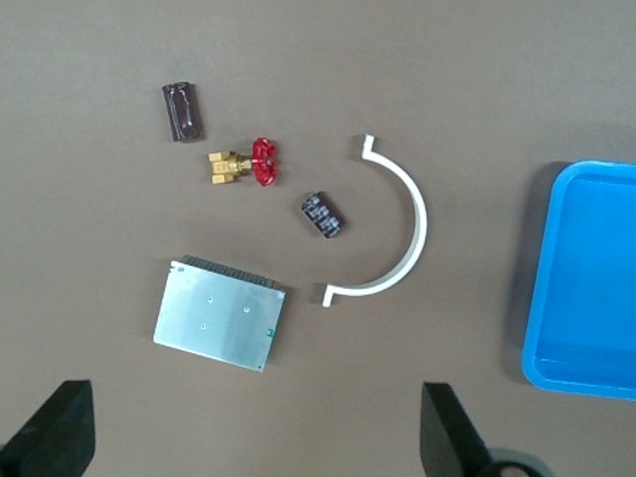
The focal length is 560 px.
Operator: Distance from camera to the point at (210,425) minus distance to the point at (115,0): what is it in metres?
Robot: 0.105 meters
Operator: Are the camera and the point at (491,431) separated by more than 1.2 meters?
Robot: No
Operator: How far is the point at (610,230) from me, looking through this camera in metres?
Robot: 0.644 meters
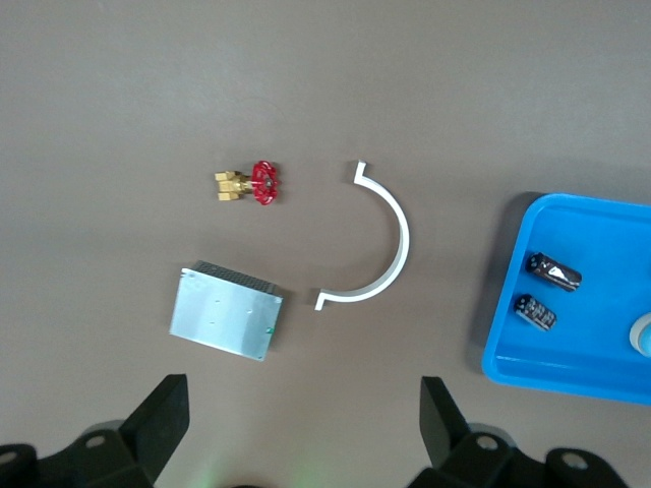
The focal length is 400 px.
Operator: Are the camera and the point at (518,200) separated by more than 1 meter?
Robot: No
Operator: How far is the point at (332,268) from me, looking through this camera in metres?
Robot: 0.526 meters
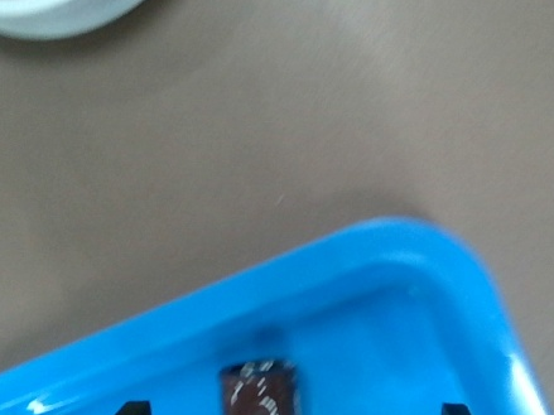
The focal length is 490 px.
Operator: Are the camera and the point at (174,3) separated by more than 0.43 meters?
Robot: No
Operator: How far is the point at (499,192) from me, looking through this camera in metres?
Robot: 0.181 meters
